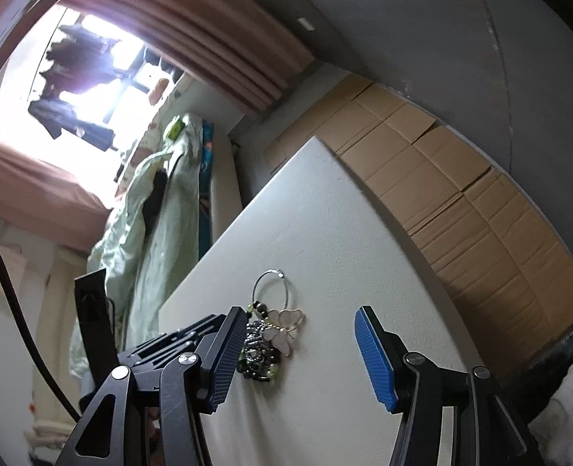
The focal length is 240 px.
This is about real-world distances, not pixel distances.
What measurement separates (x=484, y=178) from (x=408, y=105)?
1.362ft

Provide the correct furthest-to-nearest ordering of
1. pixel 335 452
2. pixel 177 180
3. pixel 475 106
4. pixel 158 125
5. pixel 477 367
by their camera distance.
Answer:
pixel 158 125 > pixel 177 180 > pixel 475 106 > pixel 335 452 > pixel 477 367

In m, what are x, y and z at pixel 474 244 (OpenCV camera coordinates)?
(0.430, 0.017, 0.435)

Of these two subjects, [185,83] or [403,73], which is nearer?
[403,73]

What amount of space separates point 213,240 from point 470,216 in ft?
2.382

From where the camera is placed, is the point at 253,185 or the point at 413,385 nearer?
the point at 413,385

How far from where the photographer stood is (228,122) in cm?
154.8

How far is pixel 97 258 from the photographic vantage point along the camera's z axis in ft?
4.012

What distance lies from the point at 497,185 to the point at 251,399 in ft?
2.180

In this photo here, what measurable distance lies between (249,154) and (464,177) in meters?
1.208

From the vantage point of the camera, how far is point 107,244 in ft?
3.591

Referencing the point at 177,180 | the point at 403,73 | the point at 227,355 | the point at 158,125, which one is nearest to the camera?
the point at 227,355

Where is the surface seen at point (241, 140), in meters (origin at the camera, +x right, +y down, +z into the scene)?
(-0.316, -0.648, 1.599)

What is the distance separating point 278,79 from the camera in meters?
1.283

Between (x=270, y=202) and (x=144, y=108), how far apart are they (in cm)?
242.2

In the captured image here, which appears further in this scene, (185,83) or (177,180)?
(185,83)

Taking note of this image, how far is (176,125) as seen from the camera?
110.5 cm

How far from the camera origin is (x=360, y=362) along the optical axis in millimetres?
133

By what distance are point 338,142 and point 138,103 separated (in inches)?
88.15

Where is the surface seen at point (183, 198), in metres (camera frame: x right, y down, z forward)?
(-0.338, -0.117, 0.745)

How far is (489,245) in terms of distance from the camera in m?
0.403

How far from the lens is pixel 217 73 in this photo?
1158 millimetres

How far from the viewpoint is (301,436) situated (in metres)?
0.135
